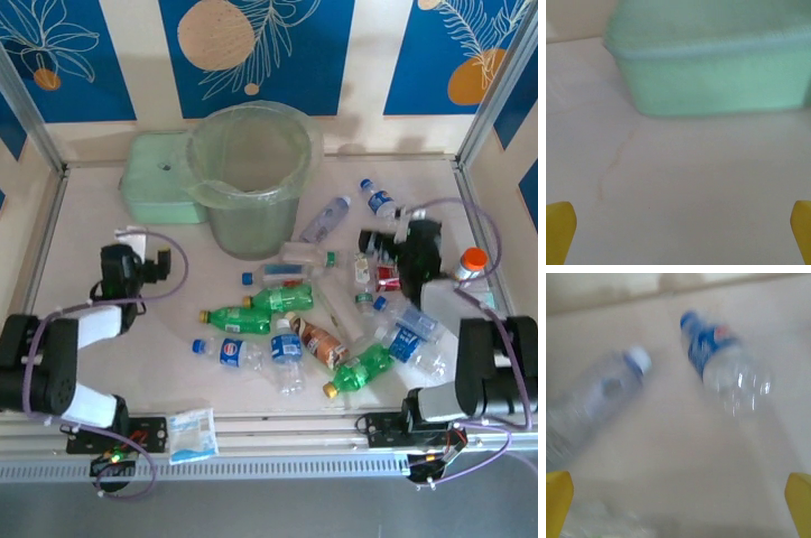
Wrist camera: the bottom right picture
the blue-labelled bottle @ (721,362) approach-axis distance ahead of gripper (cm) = 13.0
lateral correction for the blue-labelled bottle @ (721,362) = right
